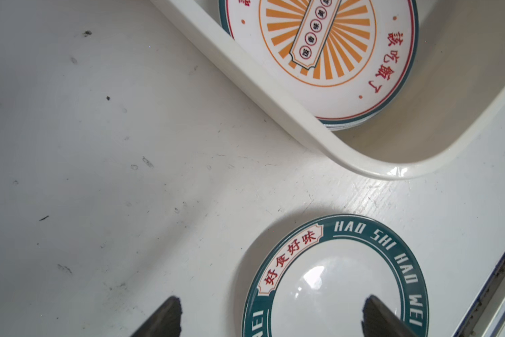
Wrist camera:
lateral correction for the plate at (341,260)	Right
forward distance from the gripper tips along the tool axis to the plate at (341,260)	0.098 metres
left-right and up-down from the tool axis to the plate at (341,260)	Right by 0.067 metres, then down by 0.078 metres
